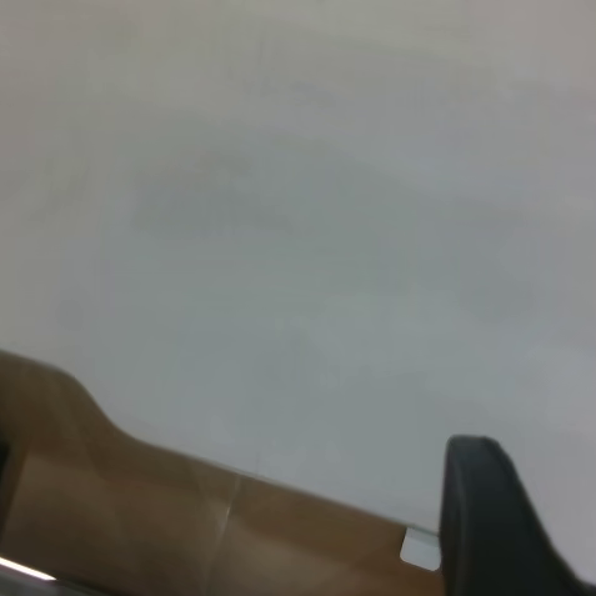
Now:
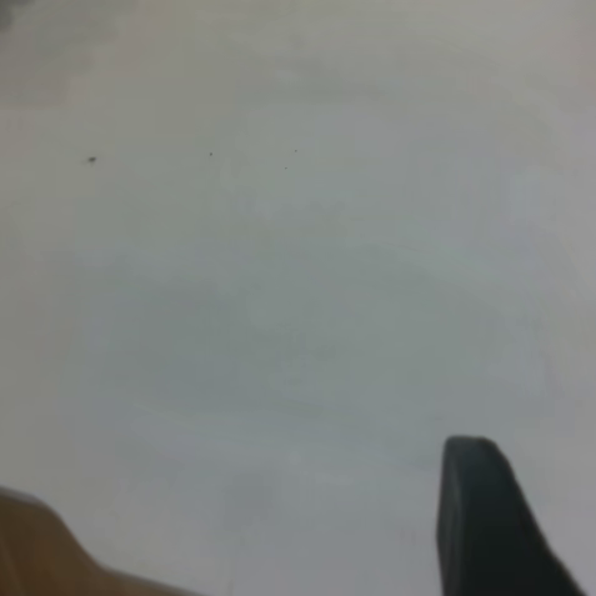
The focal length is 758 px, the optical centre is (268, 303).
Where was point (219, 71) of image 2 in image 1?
out of view
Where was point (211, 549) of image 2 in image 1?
[239, 422]
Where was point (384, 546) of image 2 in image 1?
[416, 423]
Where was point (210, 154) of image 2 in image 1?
out of view
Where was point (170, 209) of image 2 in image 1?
[190, 49]
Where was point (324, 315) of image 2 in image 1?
[360, 175]
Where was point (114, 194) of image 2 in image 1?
[127, 31]
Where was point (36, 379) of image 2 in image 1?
[53, 244]
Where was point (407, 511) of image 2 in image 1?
[442, 388]
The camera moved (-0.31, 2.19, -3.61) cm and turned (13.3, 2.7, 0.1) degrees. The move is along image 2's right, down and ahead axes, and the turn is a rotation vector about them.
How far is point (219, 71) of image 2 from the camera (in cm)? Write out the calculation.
Match in image 1: out of view, so can't triangulate
Depth: about 61.3 cm
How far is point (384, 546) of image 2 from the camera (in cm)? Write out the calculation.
Match in image 1: (416, 423)
Lens distortion: small
Without the rotation = (416, 423) rotated by (-13.3, -2.7, -0.1) degrees = (388, 612)
Parallax in y = 612 - 546 = 66 px
Pixels from centre = 612 - 303 = 309 px
Depth = (focal length * move down - pixels from centre * move ahead) / parallax = (758 * 2.19 - 309 * (-3.61)) / 66 = (1660.02 - (-1115.49)) / 66 = 2775.51 / 66 = 42.1 cm
